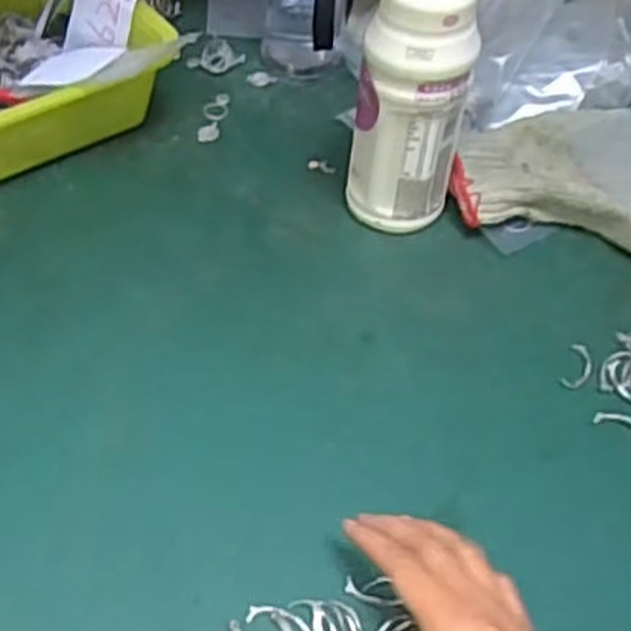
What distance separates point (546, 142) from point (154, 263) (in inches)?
11.28

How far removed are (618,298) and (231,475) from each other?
0.911 ft

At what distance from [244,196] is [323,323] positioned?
0.411ft

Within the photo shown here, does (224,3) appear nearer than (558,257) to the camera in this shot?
No

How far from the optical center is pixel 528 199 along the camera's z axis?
61.2 centimetres

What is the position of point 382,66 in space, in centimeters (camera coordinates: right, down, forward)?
(3.8, -14.5, 53.0)

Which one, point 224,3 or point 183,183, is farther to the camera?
point 224,3

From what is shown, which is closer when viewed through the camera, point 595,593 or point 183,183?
point 595,593

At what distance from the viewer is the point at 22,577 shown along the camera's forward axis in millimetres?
430

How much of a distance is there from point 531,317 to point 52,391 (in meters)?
0.30

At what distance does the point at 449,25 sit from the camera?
0.51 m

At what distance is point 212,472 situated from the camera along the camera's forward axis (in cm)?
48.0

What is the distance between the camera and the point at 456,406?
52.5 centimetres

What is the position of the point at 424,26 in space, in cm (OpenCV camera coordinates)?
(6.0, -16.1, 50.9)

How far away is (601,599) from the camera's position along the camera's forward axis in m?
0.46

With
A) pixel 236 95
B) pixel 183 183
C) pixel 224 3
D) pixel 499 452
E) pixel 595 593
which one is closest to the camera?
pixel 595 593

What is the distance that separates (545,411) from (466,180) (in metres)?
0.17

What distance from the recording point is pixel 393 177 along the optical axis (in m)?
0.58

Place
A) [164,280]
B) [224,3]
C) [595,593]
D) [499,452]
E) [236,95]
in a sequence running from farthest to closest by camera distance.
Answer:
[224,3]
[236,95]
[164,280]
[499,452]
[595,593]

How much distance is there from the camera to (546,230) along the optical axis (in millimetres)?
632

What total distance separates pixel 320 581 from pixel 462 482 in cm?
10.0

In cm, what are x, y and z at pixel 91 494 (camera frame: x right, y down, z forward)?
(-11.8, 9.5, 46.4)

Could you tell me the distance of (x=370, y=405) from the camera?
52.0 centimetres
